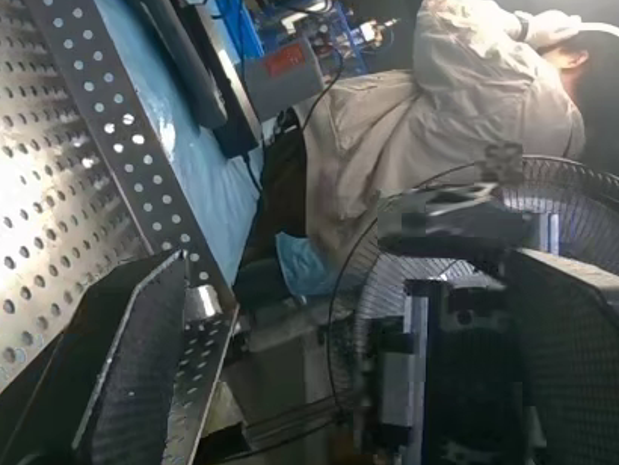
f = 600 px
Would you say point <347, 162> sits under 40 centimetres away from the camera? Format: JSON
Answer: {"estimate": false}
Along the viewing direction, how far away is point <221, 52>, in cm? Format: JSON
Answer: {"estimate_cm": 72.7}
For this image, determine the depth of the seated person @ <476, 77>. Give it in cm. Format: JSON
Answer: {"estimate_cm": 106.2}
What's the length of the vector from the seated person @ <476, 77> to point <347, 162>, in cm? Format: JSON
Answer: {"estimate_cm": 27.6}
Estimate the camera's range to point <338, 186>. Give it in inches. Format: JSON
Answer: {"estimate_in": 40.5}
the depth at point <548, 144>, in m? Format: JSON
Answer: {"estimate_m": 1.083}
